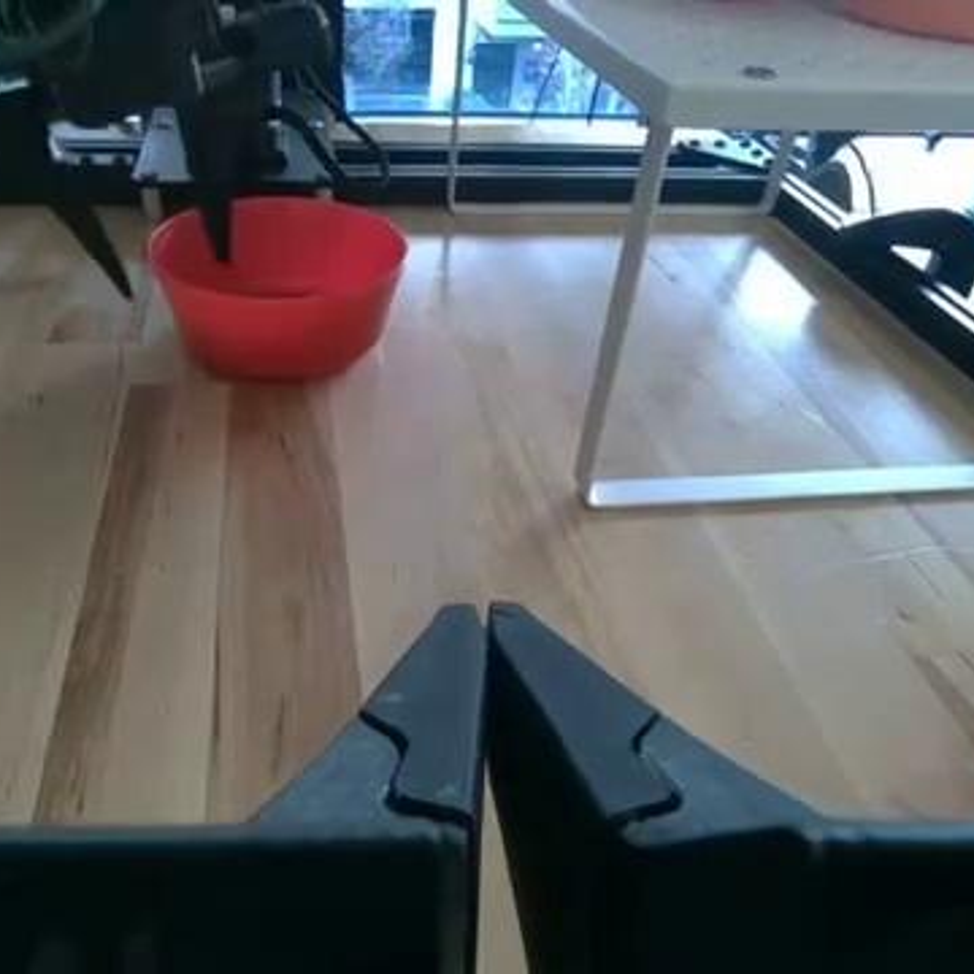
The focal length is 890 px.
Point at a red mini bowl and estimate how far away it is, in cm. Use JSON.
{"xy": [277, 312], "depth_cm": 36.5}
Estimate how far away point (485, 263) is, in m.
0.510
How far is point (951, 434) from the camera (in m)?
0.391
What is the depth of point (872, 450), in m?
0.378
